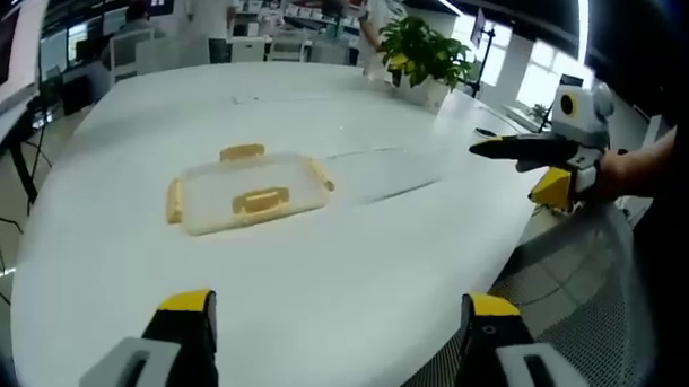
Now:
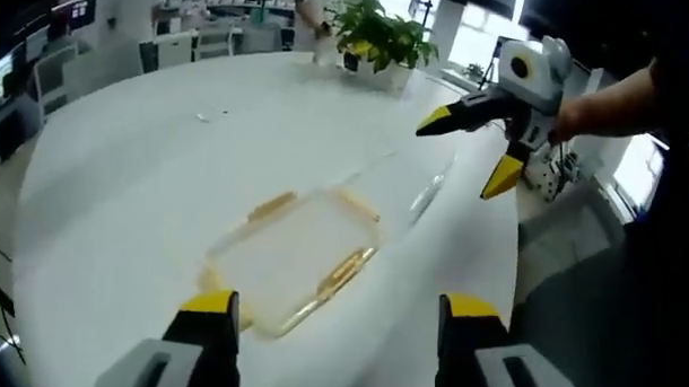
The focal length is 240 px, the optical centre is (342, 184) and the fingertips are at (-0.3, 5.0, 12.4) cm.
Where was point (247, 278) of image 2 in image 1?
[199, 196]
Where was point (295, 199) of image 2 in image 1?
[264, 152]
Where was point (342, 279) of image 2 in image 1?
[263, 210]
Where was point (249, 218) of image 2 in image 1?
[220, 157]
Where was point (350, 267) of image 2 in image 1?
[270, 202]
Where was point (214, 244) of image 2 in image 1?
[192, 171]
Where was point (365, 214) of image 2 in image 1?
[319, 180]
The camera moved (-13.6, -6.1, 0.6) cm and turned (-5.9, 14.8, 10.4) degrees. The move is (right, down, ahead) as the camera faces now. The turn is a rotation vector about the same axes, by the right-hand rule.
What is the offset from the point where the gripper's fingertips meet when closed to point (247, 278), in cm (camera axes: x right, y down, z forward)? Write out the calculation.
Match in image 1: (199, 196)
Lens distortion: too large to triangulate
Depth ~ 19.6 cm
Right of the camera ~ -8.7 cm
Down from the camera ~ 8.7 cm
From the fingertips = (right, down, depth) - fingertips = (-8.7, 8.7, 19.6) - (-0.3, 5.0, 12.4) = (-8.4, 3.7, 7.2) cm
If I closed now, would that point be between the fingertips? no
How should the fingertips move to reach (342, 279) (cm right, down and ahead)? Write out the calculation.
Match in image 1: (263, 210)
Lens distortion: small
With the camera's turn undone = (263, 210) rotated by (5.9, -14.8, -10.4) degrees = (192, 208)
Parallax in x = 192 - 342 = -150 px
Pixels from centre = 192 - 342 = -150 px
Depth = (focal length * move right - pixels from centre * move ahead) / parallax = (240 * (-13.6) - (-150) * 0.6) / (-150) = (-3264 - (-90)) / (-150) = -3174 / (-150) = 21.2 cm
Right of the camera ~ 0.1 cm
Down from the camera ~ 8.8 cm
From the fingertips = (right, down, depth) - fingertips = (0.1, 8.8, 21.2) - (-0.3, 5.0, 12.4) = (0.4, 3.8, 8.8) cm
If I closed now, would that point be between the fingertips? no
